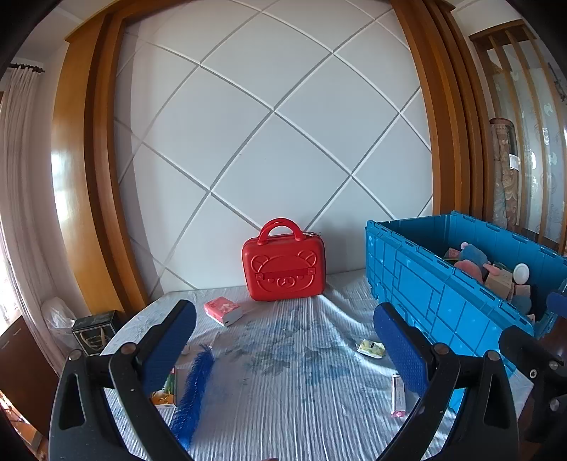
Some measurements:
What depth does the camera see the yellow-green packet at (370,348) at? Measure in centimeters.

About 49.6 centimeters

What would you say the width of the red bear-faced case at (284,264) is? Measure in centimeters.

About 29.2 centimeters

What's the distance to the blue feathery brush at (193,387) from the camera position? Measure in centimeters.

About 40.9 centimeters

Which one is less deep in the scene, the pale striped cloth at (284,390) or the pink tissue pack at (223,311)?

The pale striped cloth

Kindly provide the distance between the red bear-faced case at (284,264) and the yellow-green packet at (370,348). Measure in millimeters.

About 400 millimeters

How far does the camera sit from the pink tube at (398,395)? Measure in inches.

About 13.2 inches

